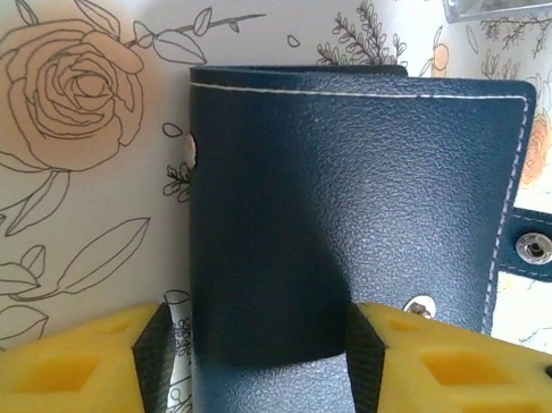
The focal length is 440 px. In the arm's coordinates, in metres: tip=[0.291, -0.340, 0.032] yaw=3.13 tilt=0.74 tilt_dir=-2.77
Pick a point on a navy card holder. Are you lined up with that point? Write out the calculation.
Navy card holder: at (350, 208)
Going straight down, the gripper lands at: (260, 323)
Offset right in the image ≈ 0.013 m
Offset up in the image ≈ 0.026 m
Image right, in the arm's axes = (cos(yaw), sin(yaw)) = (cos(3.13), sin(3.13)) = (-1.000, 0.012)
Image up, in the arm's axes = (-sin(yaw), cos(yaw)) = (-0.012, -1.000)
Move = offset right × image right + offset up × image up = 0.013 × (-1.000, 0.012) + 0.026 × (-0.012, -1.000) = (-0.013, -0.026) m
Target = tip + move = (0.291, -0.340) + (-0.013, -0.026) = (0.278, -0.366) m
Distance to move = √((-0.013)² + (-0.026)²) = 0.029 m
Lined up (within 0.02 m)? 0.029 ≥ 0.02, so no
